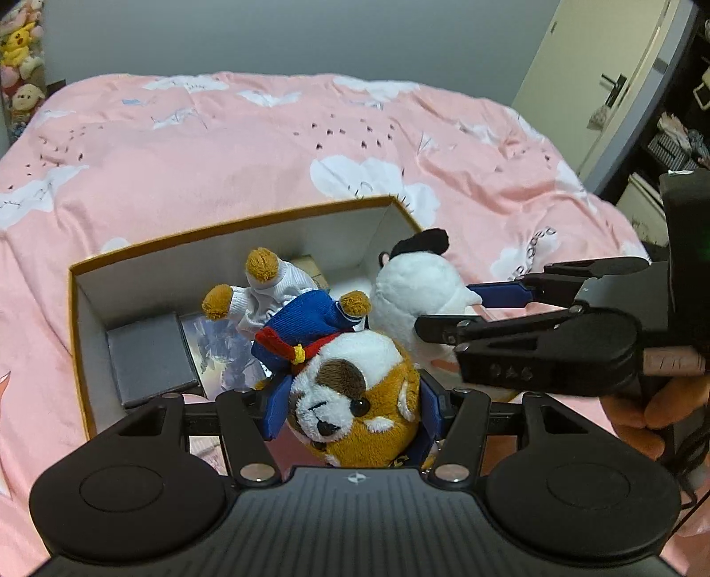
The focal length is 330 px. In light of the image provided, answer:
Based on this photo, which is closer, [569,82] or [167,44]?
[167,44]

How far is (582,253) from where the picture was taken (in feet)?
1.244

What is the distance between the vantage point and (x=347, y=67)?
53.77 inches

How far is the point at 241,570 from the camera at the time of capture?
3.5 centimetres

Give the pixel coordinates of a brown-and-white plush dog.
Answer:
[355, 390]

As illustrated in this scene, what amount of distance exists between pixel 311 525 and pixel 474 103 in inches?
38.98

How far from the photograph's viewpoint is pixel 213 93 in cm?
54.3

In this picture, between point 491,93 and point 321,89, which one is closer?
point 321,89

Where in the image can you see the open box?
(80,319)

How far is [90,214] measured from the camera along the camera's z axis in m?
0.241

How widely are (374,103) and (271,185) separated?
0.438m

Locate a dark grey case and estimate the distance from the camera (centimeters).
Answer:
(148, 351), 21.9 centimeters

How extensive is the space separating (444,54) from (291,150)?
1.651 metres

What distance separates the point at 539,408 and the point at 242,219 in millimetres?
208

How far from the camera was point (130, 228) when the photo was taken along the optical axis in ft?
0.845

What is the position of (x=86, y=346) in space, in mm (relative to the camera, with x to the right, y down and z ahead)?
(-175, 32, 160)

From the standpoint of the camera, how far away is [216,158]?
331 millimetres

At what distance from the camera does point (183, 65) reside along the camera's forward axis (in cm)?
105.9

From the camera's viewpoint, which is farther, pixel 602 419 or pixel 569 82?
pixel 569 82

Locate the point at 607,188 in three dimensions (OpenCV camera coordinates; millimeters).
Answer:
(1512, -649, 1499)
